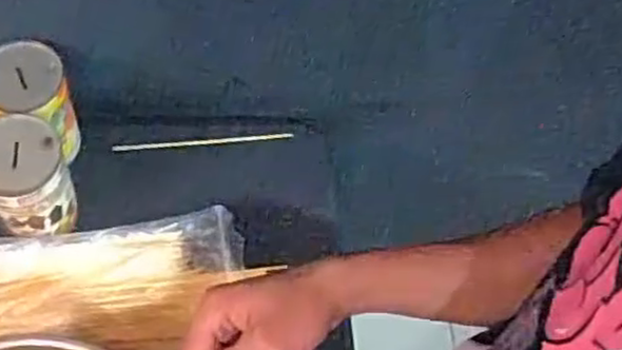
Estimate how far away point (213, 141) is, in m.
0.870
